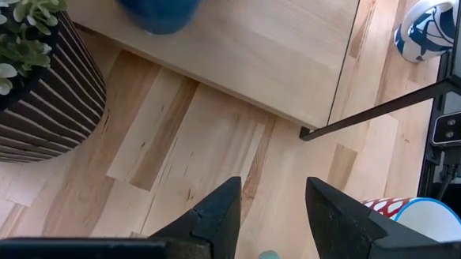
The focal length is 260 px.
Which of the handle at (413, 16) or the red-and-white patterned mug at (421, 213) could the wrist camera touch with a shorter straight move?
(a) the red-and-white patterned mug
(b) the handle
(a)
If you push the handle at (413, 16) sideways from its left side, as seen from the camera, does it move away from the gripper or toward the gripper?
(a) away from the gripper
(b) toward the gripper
(a)
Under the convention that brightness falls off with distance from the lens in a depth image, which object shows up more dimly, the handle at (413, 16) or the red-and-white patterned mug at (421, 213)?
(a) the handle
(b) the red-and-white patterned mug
(a)
